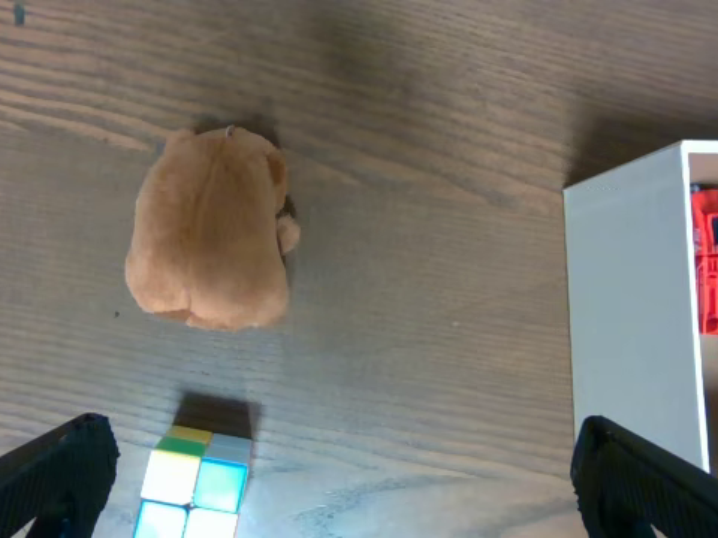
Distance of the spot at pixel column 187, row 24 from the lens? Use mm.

311 mm

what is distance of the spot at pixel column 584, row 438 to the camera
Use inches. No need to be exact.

4 in

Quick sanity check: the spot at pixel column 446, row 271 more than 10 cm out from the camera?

yes

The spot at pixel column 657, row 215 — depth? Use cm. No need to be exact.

26 cm

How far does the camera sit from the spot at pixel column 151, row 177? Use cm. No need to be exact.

23 cm

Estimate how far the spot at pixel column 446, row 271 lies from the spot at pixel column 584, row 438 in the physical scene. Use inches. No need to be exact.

9 in

